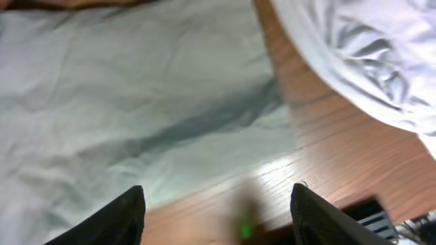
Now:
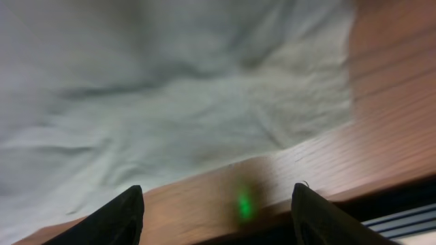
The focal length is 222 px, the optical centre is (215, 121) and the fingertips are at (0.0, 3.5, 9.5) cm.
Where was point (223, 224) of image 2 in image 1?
[230, 239]
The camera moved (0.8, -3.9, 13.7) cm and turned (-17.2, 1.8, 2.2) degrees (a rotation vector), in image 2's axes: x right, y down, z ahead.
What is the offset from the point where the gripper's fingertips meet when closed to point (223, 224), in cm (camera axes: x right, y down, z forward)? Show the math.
Same point in image 1: (230, 239)
Lens distortion: small
With the camera's turn undone = (230, 239) rotated by (17.2, -1.8, -2.2) degrees = (225, 163)
Parallax in y = 163 − 224 = -61 px
Pixels from centre = 163 − 121 = 42 px
Depth = (focal length × move down − pixels from centre × move ahead) ÷ parallax = (222 × (-3.9) − 42 × 13.7) ÷ (-61) = (-865.8 − 575.4) ÷ (-61) = -1441.2 ÷ (-61) = 23.6 cm
Right of the camera = (x − centre x) × depth ÷ focal length = (223 − 215) × 23.6 ÷ 222 = 0.9 cm
Down from the camera = (y − centre y) × depth ÷ focal length = (224 − 121) × 23.6 ÷ 222 = 10.9 cm
From the fingertips = (right, down, depth) − fingertips = (0.9, 10.9, 23.6) − (0.0, 3.5, 9.5) = (0.9, 7.4, 14.1) cm
If I closed now, would that point be between the fingertips? no
